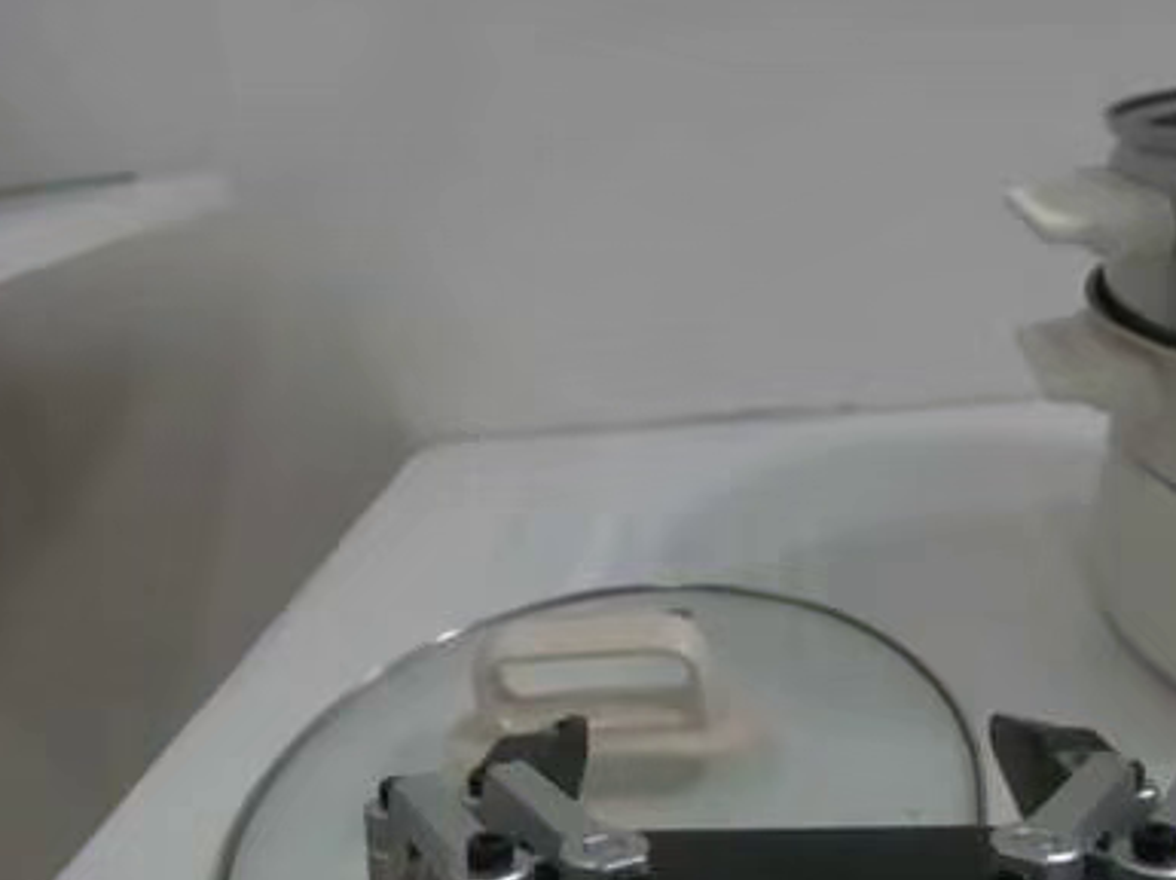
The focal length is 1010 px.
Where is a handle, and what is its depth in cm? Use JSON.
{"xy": [1101, 212], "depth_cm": 35.1}
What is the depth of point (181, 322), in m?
0.73
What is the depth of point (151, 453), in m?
0.78
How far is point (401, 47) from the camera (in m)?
0.65
